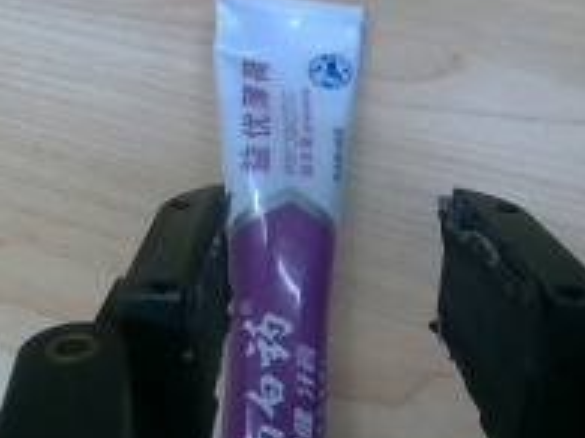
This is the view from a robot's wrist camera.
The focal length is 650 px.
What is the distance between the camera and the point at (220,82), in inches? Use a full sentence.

The point at (220,82) appears at a camera distance of 7.3 inches.

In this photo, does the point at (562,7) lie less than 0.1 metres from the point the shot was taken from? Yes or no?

no

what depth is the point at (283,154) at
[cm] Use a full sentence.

The estimated depth of the point at (283,154) from the camera is 17.8 centimetres.

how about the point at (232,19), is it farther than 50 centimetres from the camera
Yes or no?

no

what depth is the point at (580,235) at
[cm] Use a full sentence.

The estimated depth of the point at (580,235) from the camera is 20.3 centimetres.

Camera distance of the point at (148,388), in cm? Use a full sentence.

The depth of the point at (148,388) is 7.8 centimetres.

